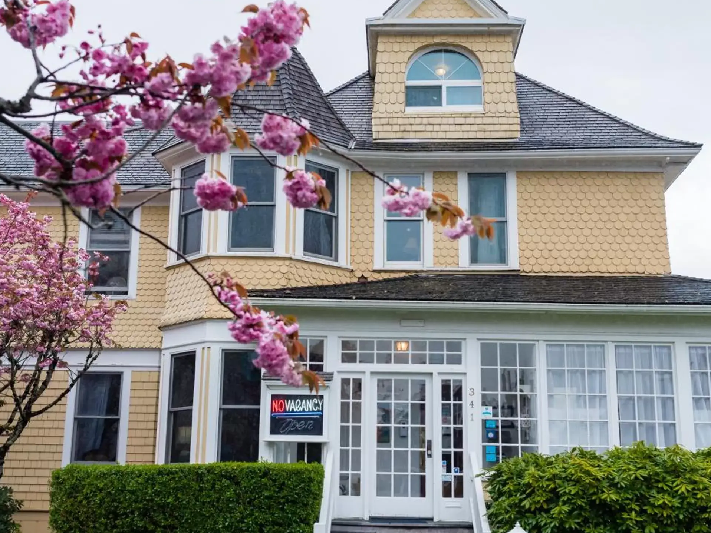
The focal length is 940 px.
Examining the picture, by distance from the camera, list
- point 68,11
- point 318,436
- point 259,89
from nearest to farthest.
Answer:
1. point 68,11
2. point 318,436
3. point 259,89

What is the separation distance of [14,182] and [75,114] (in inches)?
26.0

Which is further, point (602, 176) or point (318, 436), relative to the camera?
point (602, 176)

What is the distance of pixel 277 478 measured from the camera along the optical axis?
37.1 feet

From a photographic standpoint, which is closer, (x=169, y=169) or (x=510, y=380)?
(x=510, y=380)

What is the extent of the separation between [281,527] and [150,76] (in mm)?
7730

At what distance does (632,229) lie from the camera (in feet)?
51.4

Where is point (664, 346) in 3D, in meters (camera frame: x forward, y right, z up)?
(13.66, 4.42, -1.14)

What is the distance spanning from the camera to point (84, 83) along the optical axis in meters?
4.28

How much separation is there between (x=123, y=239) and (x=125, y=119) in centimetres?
1192

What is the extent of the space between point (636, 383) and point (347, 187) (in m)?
5.49

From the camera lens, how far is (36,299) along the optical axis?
1384 cm

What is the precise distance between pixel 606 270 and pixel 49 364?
8986 mm

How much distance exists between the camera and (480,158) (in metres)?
15.7

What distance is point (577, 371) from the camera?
13.6 meters

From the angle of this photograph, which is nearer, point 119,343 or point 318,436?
point 318,436

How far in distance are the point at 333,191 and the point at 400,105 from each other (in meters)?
2.09

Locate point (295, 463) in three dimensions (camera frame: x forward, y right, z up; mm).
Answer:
(11988, -755, -2477)

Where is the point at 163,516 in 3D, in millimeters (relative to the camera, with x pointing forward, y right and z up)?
(11395, -2308, -3004)

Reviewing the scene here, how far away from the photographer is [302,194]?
504cm

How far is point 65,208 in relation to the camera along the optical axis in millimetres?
3883

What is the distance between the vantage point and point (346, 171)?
616 inches

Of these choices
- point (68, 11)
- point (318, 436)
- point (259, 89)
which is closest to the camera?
point (68, 11)
